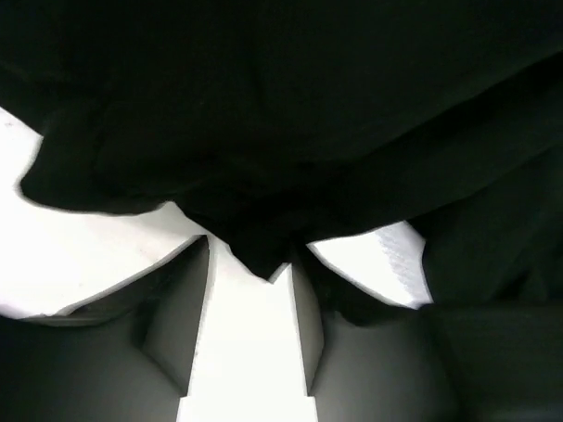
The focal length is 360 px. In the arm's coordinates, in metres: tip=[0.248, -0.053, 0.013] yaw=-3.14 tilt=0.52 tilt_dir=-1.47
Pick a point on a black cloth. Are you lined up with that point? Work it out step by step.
Black cloth: pixel (304, 110)
Spot straight below the gripper: (255, 241)
Error right in the image ≈ 0.019 m
Error up in the image ≈ 0.053 m
Image right, in the arm's axes = (cos(yaw), sin(yaw)) = (cos(-3.14), sin(-3.14)) = (-1.000, -0.002)
Image up, in the arm's axes = (-sin(yaw), cos(yaw)) = (0.002, -1.000)
Move = error right · image right + error up · image up = 0.019 · (-1.000, -0.002) + 0.053 · (0.002, -1.000) = (-0.019, -0.053) m
New position = tip + move = (0.248, -0.053) + (-0.019, -0.053) = (0.229, -0.106) m
Length of the move = √((-0.019)² + (-0.053)²) = 0.056 m
Lined up (within 0.02 m)? 0.056 ≥ 0.02, so no
